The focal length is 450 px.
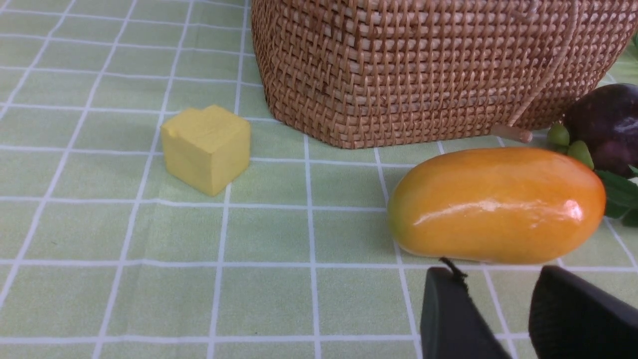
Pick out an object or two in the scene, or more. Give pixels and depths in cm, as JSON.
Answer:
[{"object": "mango", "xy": [498, 204], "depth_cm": 21.1}]

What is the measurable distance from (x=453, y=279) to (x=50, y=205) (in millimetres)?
216

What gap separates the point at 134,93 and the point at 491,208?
0.242 metres

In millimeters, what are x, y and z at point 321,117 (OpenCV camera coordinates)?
(0, -43, 286)

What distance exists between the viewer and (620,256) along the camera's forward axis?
0.878 feet

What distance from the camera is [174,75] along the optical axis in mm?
334

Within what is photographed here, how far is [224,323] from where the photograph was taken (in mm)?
203

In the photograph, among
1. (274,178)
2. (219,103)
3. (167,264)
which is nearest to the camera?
(167,264)

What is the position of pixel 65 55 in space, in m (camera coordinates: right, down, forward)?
(-0.188, -0.095, 0.331)

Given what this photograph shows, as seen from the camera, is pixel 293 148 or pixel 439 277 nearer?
pixel 439 277

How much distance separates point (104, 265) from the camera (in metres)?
0.216

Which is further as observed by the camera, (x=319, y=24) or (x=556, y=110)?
(x=556, y=110)

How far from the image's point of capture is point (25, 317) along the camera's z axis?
0.631 ft

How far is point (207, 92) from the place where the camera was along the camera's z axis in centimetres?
32.3

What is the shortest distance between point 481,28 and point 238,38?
0.677 ft

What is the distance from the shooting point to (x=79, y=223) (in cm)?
23.0

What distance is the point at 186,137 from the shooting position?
235 mm

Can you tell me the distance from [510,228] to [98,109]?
0.257 m
